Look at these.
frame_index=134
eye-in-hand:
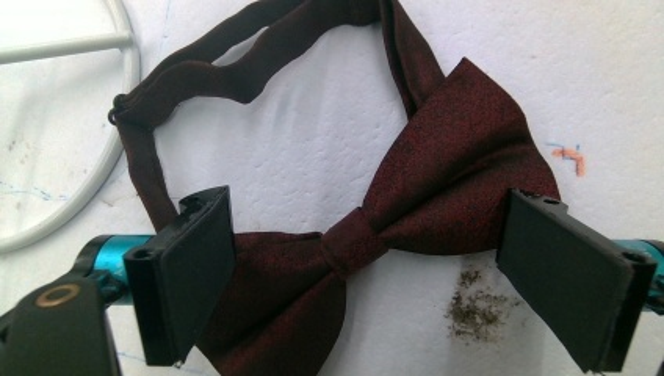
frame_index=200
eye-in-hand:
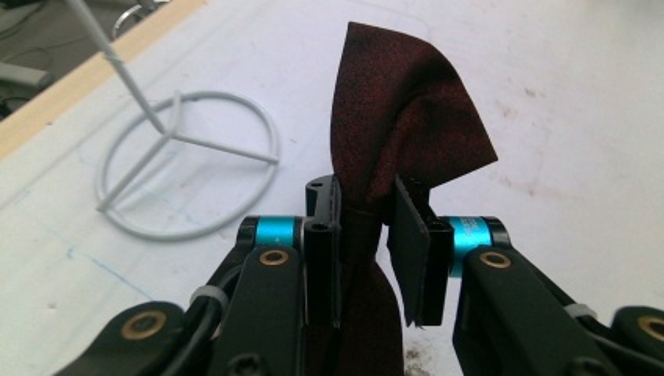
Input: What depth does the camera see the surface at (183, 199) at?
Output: It's 0.242 m away.
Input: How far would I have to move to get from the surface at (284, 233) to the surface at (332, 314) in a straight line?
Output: About 0.021 m.
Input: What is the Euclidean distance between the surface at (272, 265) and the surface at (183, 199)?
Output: Around 0.202 m, point to point.
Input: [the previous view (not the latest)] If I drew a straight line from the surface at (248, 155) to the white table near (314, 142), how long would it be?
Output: roughly 0.025 m
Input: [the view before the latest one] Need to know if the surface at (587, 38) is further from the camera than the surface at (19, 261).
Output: no
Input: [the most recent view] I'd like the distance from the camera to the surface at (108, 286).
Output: Roughly 0.211 m from the viewpoint.
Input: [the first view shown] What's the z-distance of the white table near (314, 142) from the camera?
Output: That's 0.122 m.
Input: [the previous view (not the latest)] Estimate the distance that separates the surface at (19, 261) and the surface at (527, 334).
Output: Just about 0.190 m.
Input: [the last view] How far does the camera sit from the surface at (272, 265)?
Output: Estimated at 0.064 m.
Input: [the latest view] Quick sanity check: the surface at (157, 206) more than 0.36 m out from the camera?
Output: no
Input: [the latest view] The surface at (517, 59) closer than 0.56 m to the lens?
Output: yes
